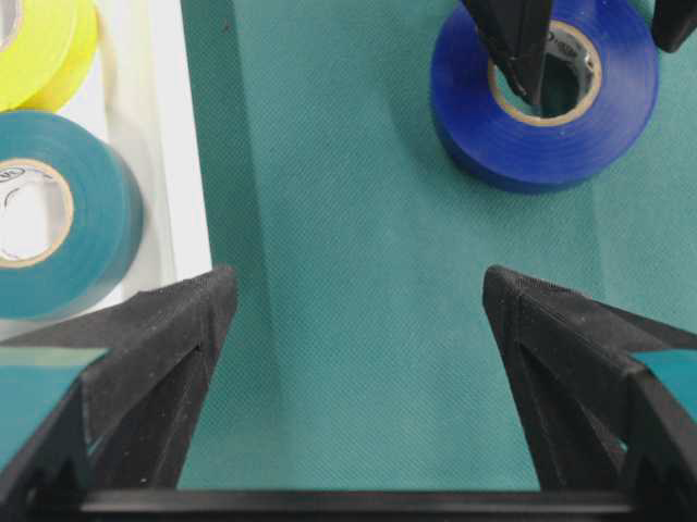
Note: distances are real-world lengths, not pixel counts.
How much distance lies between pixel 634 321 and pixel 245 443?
0.15 m

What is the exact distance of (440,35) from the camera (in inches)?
9.12

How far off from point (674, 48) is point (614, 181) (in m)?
0.05

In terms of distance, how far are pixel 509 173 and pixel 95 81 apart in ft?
0.50

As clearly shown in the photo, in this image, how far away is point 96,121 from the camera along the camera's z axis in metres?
0.25

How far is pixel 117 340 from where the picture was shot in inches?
4.40

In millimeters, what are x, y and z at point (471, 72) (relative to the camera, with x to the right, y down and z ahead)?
(44, -61, 230)

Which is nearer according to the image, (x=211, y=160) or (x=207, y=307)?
(x=207, y=307)

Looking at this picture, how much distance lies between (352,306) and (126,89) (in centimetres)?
11.4

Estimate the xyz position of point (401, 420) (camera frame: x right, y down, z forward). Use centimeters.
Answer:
(2.1, 5.5, 23.4)

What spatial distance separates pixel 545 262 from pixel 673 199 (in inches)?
1.96

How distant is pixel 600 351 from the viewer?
10.0 centimetres

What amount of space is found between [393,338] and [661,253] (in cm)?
9.6

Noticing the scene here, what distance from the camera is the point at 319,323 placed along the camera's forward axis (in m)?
0.24

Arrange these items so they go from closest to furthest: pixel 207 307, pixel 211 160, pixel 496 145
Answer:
pixel 207 307, pixel 496 145, pixel 211 160

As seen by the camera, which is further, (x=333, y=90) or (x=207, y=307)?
(x=333, y=90)

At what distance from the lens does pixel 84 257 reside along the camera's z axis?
0.23 meters

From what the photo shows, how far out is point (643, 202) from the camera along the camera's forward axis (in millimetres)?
239

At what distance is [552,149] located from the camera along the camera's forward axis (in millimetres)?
225

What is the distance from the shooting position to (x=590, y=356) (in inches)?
3.96

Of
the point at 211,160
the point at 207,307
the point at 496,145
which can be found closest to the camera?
the point at 207,307

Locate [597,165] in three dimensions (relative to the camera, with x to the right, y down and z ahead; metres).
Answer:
(0.084, -0.029, 0.223)
